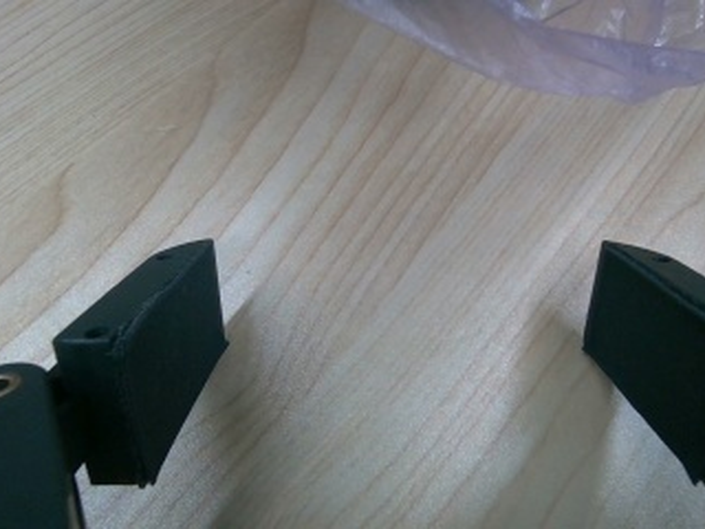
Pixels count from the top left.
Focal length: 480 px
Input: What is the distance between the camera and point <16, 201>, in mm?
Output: 120 millimeters
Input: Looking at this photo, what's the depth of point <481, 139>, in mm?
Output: 126 millimeters
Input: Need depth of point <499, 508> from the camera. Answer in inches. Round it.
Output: 3 inches
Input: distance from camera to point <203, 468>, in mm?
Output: 92 millimeters
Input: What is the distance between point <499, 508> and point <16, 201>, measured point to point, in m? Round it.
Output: 0.13 meters
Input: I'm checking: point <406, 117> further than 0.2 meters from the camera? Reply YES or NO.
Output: NO
